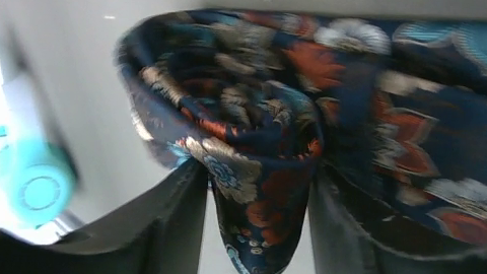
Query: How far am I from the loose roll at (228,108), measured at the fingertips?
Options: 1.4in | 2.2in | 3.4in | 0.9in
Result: 1.4in
